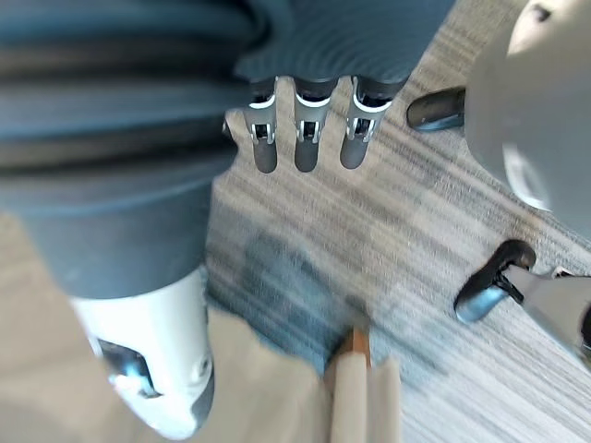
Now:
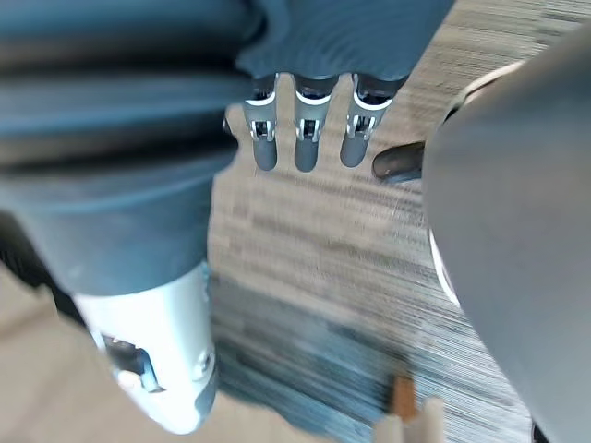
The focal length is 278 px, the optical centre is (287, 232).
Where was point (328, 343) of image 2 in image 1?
[295, 286]
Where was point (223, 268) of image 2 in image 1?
hidden
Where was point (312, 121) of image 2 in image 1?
on the gripper
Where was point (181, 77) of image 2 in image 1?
on the gripper
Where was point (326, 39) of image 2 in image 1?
on the gripper
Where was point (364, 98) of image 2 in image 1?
on the gripper
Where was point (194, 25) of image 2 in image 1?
on the gripper
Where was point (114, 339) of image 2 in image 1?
on the gripper
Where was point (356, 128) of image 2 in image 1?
on the gripper
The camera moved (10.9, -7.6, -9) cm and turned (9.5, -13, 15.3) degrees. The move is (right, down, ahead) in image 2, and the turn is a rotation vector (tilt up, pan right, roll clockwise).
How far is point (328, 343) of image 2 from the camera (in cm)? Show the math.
In image 1: (295, 286)
Lens distortion: small
With the camera's turn undone = (295, 286) rotated by (-9.5, 13, -15.3) degrees = (383, 325)
Shift in x = 383 - 328 = 55 px
Pixels from centre = 383 - 287 = 96 px
Depth = (focal length * move right - pixels from centre * move ahead) / shift = (278 * 10.9 - 96 * (-9)) / 55 = (3030.2 - (-864)) / 55 = 3894.2 / 55 = 70.8 cm
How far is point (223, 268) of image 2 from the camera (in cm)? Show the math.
In image 1: hidden, so can't triangulate
Depth by eye ≈ 78.3 cm
